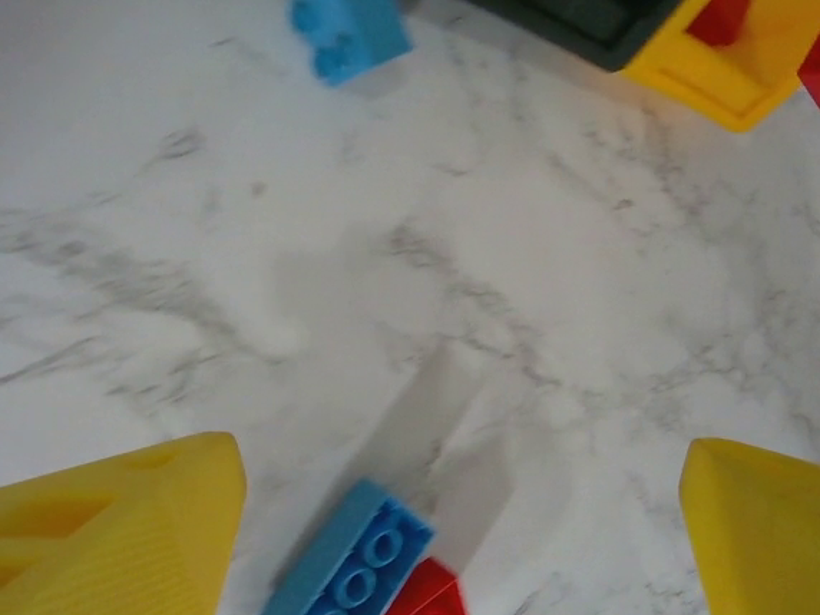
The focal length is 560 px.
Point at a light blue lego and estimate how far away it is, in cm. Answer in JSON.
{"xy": [341, 585], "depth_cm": 19.4}
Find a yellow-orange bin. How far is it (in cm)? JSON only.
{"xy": [734, 83], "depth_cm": 29.1}
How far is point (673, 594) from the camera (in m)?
0.372
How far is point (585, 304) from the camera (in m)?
0.297
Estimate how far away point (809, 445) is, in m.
0.495
